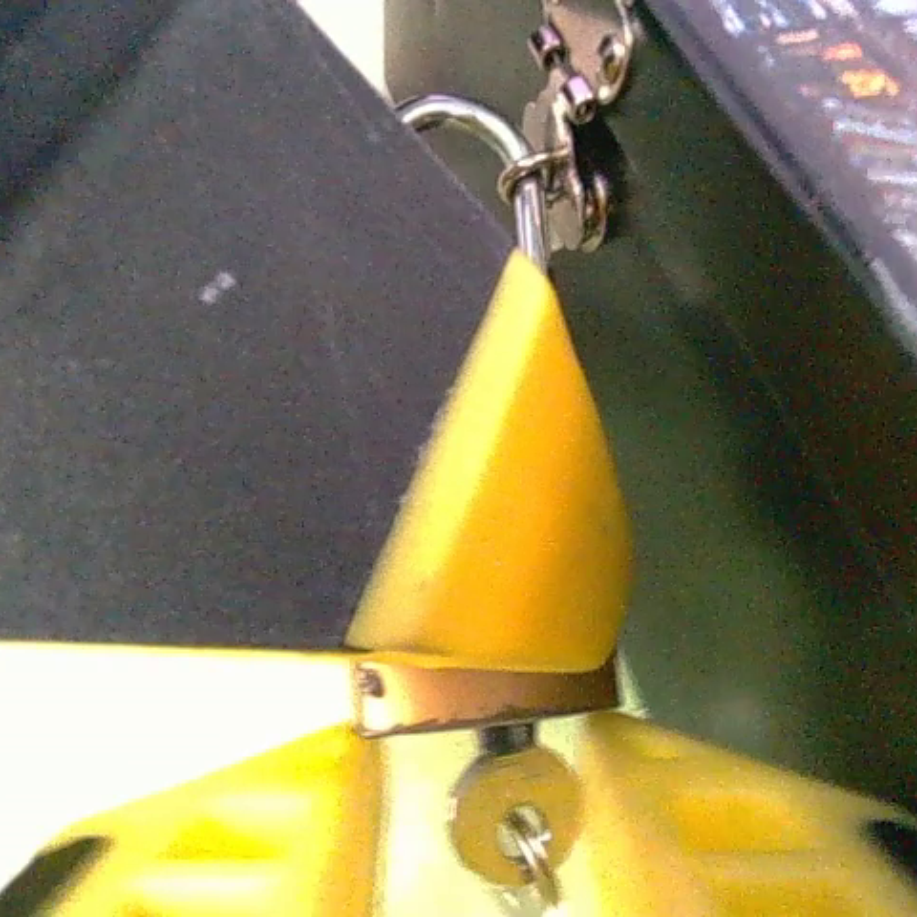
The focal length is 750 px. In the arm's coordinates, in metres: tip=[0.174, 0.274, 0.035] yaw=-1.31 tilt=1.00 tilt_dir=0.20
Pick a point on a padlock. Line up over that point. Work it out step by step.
Padlock: pixel (484, 692)
Where the gripper would land: (483, 751)
Error right in the image ≈ -0.002 m
Error up in the image ≈ 0.001 m
Image right, in the arm's axes = (cos(yaw), sin(yaw)) = (cos(-1.31), sin(-1.31)) = (0.258, -0.966)
Image up, in the arm's axes = (-sin(yaw), cos(yaw)) = (0.966, 0.258)
Move = error right × image right + error up × image up = -0.002 × (0.258, -0.966) + 0.001 × (0.966, 0.258) = (0.000, 0.002) m
New position = tip + move = (0.174, 0.274) + (0.000, 0.002) = (0.174, 0.276) m
Length of the move = √(0.000² + 0.002²) = 0.002 m
Lined up before the move (within 0.02 m)? 0.002 < 0.02, so yes
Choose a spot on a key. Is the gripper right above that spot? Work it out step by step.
Key: pixel (512, 807)
Where the gripper would land: (483, 751)
Error right in the image ≈ 0.002 m
Error up in the image ≈ -0.008 m
Image right, in the arm's axes = (cos(yaw), sin(yaw)) = (cos(-1.31), sin(-1.31)) = (0.258, -0.966)
Image up, in the arm's axes = (-sin(yaw), cos(yaw)) = (0.966, 0.258)
Move = error right × image right + error up × image up = 0.002 × (0.258, -0.966) + (-0.008) × (0.966, 0.258) = (-0.007, -0.004) m
New position = tip + move = (0.174, 0.274) + (-0.007, -0.004) = (0.167, 0.270) m
Length of the move = √((-0.007)² + (-0.004)²) = 0.008 m
Lined up (within 0.02 m)? 0.008 < 0.02, so yes
